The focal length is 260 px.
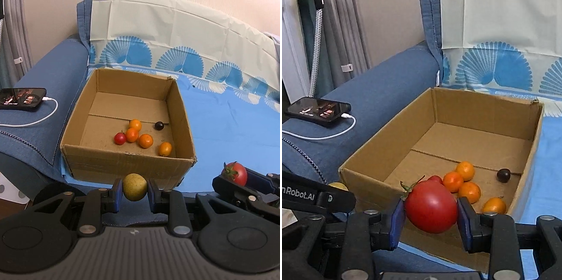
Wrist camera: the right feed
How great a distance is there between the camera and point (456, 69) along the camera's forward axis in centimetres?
86.6

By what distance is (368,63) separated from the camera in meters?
1.27

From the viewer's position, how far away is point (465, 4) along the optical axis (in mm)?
781

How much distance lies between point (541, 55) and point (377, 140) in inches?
23.27

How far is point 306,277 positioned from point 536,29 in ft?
2.82

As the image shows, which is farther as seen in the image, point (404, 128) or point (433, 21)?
point (433, 21)

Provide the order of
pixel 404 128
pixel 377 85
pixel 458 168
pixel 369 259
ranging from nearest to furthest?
pixel 369 259
pixel 458 168
pixel 404 128
pixel 377 85

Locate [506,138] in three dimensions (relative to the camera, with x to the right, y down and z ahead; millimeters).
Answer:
(202, -3, 598)

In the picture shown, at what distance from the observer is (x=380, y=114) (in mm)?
606

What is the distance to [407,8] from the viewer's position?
3.487ft

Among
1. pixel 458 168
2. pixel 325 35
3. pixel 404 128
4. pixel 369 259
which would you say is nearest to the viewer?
pixel 369 259

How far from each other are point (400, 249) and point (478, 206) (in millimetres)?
157

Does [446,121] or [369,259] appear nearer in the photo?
[369,259]

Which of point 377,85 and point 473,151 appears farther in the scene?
point 377,85

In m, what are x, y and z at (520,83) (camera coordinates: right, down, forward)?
(0.327, -0.188, 0.804)

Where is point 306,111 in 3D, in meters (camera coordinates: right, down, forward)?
(-0.252, -0.063, 0.525)

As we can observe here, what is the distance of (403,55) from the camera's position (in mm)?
870

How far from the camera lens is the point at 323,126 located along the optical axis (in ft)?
1.63

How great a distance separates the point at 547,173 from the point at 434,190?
471 mm

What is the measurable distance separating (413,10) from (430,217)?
3.649 ft

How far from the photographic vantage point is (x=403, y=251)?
42.0 cm

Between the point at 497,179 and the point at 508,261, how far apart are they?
450mm

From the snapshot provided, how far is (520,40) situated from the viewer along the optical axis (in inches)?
29.44
